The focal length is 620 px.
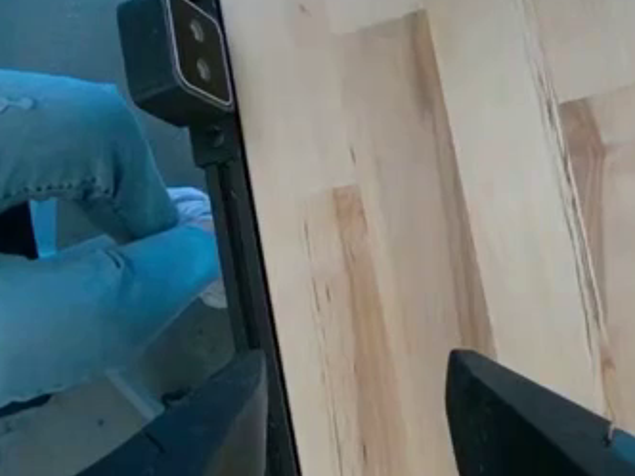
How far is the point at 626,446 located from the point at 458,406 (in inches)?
1.25

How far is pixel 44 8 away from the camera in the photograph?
138.4cm

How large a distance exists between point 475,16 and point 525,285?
118 mm

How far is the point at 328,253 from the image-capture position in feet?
0.94

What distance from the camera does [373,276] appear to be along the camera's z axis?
278mm

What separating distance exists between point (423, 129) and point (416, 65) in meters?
0.03

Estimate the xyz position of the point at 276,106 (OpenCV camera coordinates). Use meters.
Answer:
(-0.019, -0.062, 0.298)

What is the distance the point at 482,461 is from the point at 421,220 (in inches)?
7.52

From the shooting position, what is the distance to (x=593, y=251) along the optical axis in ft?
0.83

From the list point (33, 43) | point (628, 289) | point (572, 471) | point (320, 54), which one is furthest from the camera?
point (33, 43)

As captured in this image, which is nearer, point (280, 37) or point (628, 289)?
point (628, 289)

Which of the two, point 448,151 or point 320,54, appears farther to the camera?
point 320,54

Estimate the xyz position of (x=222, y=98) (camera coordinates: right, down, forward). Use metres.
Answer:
(-0.043, -0.063, 0.284)

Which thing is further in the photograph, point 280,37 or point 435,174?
point 280,37

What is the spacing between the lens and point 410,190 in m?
0.28

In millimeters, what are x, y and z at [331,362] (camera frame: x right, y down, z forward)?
(7, 57, 281)

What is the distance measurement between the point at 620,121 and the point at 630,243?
49 mm

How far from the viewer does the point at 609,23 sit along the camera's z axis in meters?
0.26

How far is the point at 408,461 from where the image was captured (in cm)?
26.7

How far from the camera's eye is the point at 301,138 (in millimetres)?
293

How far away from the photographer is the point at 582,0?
0.857 ft

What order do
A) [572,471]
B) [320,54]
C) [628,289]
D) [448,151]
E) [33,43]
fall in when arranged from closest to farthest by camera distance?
[572,471], [628,289], [448,151], [320,54], [33,43]

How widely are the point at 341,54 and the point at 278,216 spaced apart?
80mm
